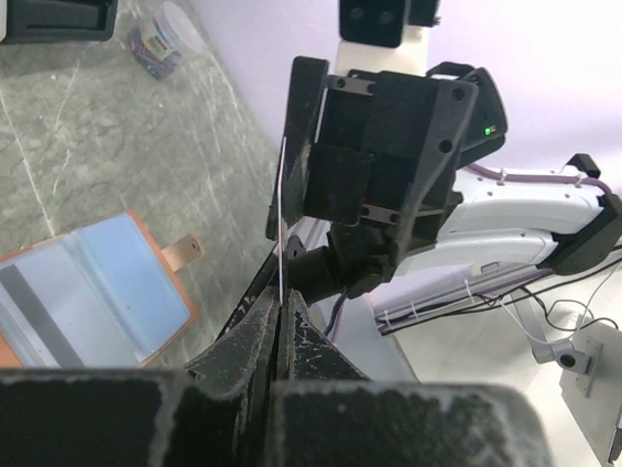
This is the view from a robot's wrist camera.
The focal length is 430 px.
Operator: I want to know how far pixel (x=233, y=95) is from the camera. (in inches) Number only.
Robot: 26.2
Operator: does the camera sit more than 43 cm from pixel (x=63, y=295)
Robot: no
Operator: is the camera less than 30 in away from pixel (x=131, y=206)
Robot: yes
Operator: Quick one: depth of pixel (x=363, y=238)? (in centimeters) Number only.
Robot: 47.0
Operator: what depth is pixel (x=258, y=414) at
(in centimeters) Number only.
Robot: 5.6
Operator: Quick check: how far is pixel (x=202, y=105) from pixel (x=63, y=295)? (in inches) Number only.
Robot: 14.2
